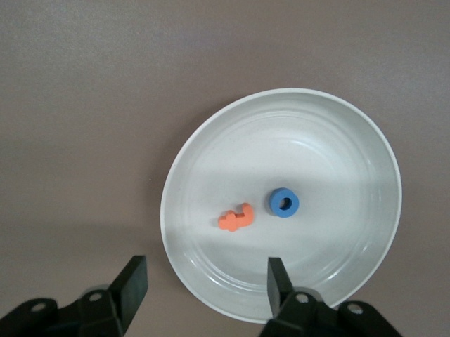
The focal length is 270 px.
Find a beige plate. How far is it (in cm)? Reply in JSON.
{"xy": [337, 147], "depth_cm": 22.7}
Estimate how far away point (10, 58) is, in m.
0.20
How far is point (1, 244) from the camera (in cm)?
22.4
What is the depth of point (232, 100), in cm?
22.0
